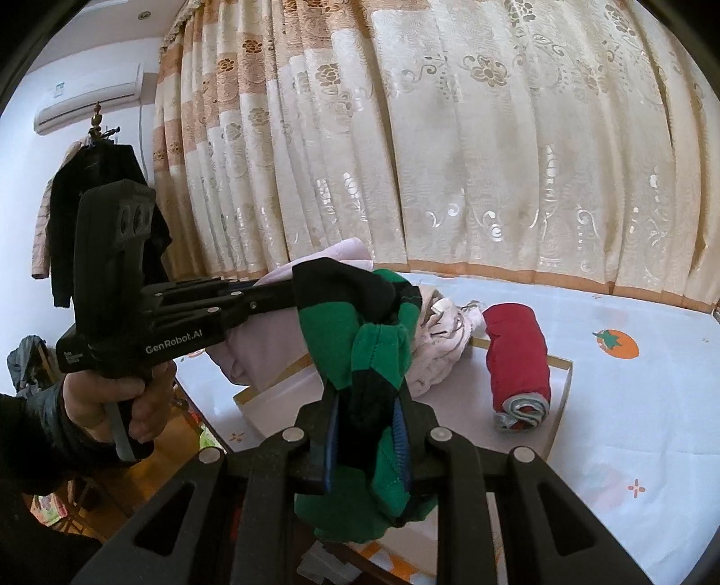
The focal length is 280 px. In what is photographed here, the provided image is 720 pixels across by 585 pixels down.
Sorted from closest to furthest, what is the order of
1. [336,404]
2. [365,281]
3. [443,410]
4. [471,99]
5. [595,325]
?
[336,404], [365,281], [443,410], [595,325], [471,99]

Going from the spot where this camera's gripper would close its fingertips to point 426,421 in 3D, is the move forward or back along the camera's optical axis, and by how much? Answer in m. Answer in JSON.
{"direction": "back", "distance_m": 0.046}

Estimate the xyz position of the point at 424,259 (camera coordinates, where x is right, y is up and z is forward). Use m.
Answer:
(0.151, 0.125, 0.669)

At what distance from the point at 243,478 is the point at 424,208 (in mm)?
629

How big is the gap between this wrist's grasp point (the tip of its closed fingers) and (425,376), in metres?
0.17

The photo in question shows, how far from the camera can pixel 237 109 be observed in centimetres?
75.4

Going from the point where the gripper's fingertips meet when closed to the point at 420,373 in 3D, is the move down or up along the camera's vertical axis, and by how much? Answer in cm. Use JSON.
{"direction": "down", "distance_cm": 2.9}

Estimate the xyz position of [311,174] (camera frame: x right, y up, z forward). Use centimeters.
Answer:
(-14.8, 38.8, 71.5)

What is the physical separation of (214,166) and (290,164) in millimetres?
492

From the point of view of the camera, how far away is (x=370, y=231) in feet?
2.37

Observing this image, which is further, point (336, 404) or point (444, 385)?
point (444, 385)

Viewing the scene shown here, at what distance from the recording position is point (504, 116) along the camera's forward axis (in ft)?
1.29

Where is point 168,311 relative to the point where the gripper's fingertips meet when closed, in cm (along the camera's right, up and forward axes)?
(-11.3, 3.6, 0.1)

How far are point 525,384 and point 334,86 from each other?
772mm

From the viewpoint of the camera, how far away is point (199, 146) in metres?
0.98

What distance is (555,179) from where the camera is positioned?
15.26 inches

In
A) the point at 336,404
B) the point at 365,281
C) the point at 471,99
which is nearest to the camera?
the point at 336,404

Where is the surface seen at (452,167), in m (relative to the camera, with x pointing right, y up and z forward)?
(0.191, 0.306, 0.515)

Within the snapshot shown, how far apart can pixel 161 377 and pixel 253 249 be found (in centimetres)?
90.4

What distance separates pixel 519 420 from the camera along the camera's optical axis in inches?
7.88

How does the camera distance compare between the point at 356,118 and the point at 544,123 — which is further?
the point at 356,118

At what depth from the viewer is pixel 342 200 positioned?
71.6 cm

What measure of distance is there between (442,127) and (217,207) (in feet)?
3.35

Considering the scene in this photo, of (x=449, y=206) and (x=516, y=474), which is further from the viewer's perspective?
(x=449, y=206)

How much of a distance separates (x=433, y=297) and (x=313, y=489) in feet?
0.95

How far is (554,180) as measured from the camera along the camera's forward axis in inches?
15.34

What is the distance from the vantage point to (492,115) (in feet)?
1.32
